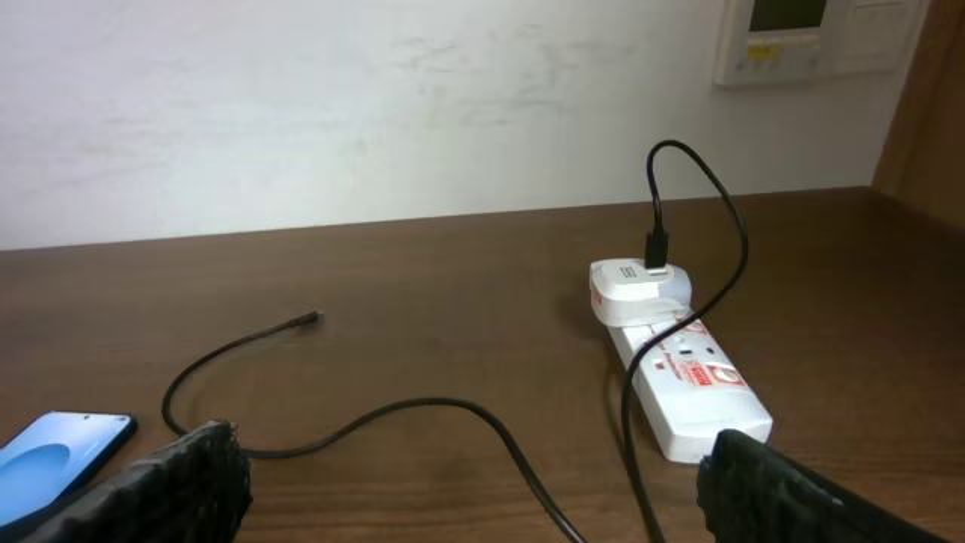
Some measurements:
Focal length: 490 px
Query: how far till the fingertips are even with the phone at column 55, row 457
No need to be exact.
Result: Still 6 in.
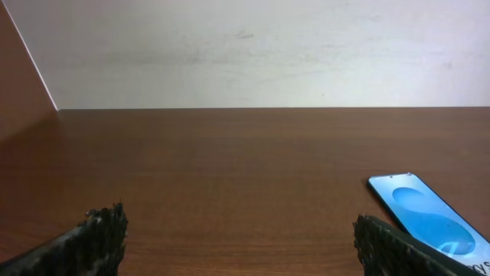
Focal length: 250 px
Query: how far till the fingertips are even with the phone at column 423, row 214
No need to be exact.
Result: Still 7 in.
